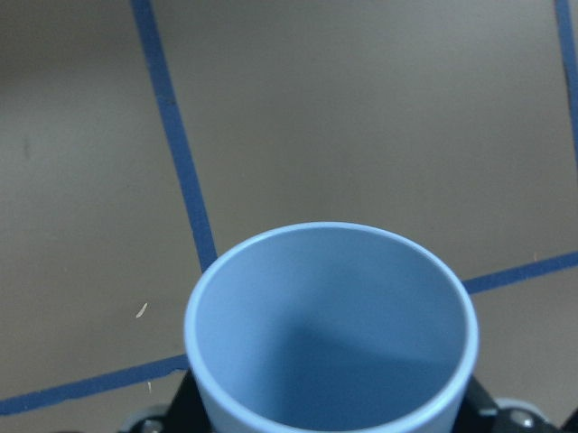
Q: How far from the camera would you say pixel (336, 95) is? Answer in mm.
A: 238 millimeters
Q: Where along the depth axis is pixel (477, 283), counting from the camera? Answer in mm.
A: 265 millimeters
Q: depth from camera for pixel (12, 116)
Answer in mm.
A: 212 millimeters
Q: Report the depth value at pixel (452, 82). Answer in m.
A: 0.249 meters
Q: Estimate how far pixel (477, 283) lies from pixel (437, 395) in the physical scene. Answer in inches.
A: 7.1 inches
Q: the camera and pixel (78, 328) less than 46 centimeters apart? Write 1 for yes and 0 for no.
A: 1
